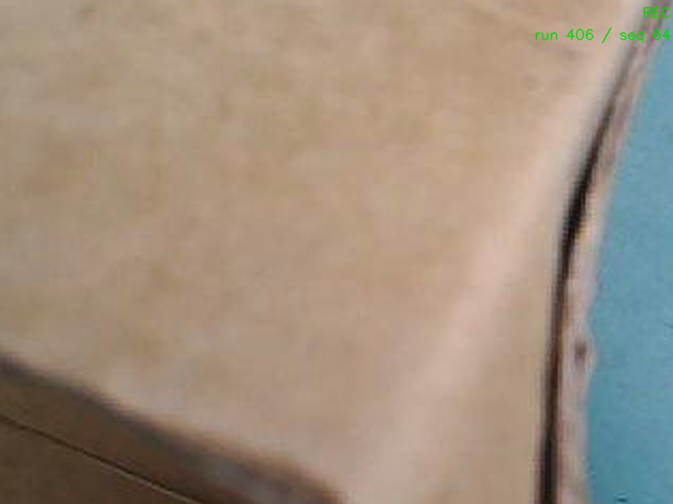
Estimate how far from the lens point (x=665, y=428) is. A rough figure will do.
318 millimetres
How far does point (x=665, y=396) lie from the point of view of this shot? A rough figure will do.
320 millimetres
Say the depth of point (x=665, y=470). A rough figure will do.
317 millimetres
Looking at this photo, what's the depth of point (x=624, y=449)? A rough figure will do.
320 millimetres
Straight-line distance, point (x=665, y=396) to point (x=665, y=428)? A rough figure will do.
10 millimetres
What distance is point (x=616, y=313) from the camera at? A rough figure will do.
327 millimetres
